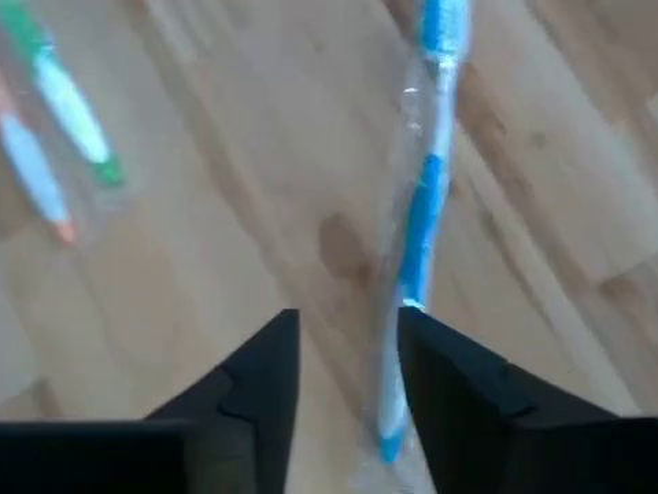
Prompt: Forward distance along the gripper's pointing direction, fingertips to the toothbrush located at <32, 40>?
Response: 14.5 centimeters.

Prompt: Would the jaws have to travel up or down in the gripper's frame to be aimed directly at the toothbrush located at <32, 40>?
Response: Up.

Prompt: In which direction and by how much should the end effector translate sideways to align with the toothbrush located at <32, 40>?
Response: 15.1 centimeters left.

